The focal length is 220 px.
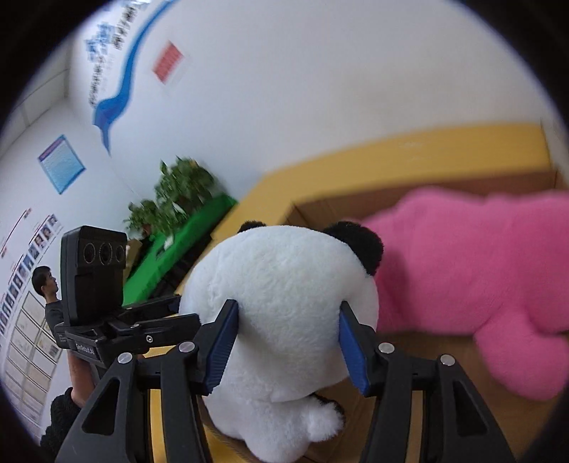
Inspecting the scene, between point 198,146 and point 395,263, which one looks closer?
point 395,263

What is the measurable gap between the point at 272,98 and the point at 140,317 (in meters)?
0.787

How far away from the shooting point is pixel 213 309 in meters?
0.115

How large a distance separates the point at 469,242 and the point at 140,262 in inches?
65.88

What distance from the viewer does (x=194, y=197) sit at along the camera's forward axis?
1073 mm

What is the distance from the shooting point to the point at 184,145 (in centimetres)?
103.9

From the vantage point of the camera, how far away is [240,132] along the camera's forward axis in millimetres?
846

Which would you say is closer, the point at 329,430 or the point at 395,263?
the point at 329,430

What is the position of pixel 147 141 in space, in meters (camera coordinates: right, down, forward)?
(-0.928, -0.698, 1.137)

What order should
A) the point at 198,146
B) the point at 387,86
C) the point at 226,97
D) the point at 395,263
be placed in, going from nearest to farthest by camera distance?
the point at 395,263 → the point at 387,86 → the point at 226,97 → the point at 198,146

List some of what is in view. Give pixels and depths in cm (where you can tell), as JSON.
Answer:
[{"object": "pink plush", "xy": [462, 271], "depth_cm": 12.0}, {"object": "person", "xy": [46, 289]}, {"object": "box", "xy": [320, 210], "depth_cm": 36.4}, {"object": "panda", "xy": [285, 285], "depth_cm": 10.6}, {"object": "table", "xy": [391, 153], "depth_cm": 50.3}]

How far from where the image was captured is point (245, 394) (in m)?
0.112

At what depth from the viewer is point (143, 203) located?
71.49 inches

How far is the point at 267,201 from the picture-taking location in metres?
0.711

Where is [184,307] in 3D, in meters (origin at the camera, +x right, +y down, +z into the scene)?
(-0.070, 0.043, 0.136)

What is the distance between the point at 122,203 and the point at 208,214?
148.3 cm

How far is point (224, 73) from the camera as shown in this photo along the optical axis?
0.631m

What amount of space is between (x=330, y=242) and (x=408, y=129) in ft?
2.167
